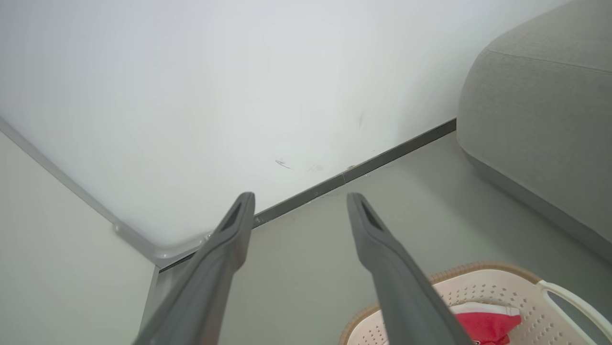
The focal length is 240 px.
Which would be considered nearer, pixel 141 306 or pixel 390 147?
pixel 141 306

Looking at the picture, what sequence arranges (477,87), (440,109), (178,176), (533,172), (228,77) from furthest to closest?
1. (440,109)
2. (178,176)
3. (228,77)
4. (477,87)
5. (533,172)

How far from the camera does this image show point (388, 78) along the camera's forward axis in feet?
2.083

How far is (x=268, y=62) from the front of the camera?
0.541 m

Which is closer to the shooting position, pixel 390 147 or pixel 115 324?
pixel 115 324

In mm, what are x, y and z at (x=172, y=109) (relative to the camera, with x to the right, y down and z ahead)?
(-309, -133, 541)

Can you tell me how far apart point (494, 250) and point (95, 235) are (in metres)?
0.908

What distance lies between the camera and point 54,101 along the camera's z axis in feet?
1.542

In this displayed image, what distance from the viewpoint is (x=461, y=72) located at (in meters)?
0.684

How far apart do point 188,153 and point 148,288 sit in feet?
1.273

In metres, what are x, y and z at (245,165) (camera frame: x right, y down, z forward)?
(-0.168, -0.005, 0.661)

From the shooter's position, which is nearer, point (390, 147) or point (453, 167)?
point (453, 167)

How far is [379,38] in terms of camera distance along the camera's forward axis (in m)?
0.574

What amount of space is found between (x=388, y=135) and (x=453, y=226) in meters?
0.320

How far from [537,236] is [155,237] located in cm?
96.1

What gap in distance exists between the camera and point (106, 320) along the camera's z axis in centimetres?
47.9

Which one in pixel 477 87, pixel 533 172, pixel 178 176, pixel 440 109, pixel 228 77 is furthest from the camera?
pixel 440 109

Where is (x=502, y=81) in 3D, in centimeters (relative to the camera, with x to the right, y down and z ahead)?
(34.3, -15.0, 39.3)

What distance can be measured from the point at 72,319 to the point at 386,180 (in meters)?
0.804

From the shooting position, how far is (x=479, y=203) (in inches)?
21.95

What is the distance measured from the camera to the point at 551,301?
0.264 metres

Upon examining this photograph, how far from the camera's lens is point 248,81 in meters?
0.551

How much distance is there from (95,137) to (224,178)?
310 millimetres
